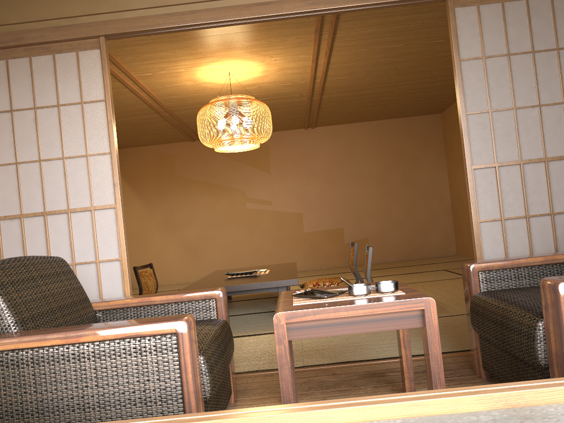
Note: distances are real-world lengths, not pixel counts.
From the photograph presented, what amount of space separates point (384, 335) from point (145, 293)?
9.99 ft

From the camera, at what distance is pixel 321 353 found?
295 centimetres

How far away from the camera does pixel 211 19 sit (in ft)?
8.74

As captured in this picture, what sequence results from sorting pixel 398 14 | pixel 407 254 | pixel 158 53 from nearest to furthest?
1. pixel 398 14
2. pixel 158 53
3. pixel 407 254

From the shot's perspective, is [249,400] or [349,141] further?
[349,141]

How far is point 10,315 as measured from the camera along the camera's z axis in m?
1.65

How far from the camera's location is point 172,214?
8650 mm

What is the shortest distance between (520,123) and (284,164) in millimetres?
5642

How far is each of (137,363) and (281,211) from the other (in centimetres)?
714

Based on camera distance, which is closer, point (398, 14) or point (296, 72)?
point (398, 14)

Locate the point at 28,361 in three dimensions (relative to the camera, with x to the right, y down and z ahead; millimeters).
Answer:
(-783, 432, 1508)

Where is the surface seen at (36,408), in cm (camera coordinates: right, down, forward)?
(-76, 58, 150)

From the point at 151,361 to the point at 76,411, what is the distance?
10.9 inches

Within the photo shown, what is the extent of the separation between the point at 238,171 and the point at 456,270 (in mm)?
4076

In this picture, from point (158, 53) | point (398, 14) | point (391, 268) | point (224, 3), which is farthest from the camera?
point (391, 268)

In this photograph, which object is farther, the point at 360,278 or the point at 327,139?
the point at 327,139

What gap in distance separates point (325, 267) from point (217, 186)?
2385mm

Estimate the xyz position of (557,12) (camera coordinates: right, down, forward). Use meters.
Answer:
(2.13, -1.61, 3.76)

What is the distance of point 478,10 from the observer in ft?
8.73

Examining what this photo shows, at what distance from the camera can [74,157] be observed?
271cm

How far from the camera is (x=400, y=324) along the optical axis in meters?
1.63

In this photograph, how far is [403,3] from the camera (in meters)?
2.69

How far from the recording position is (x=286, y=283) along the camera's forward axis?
4007 mm
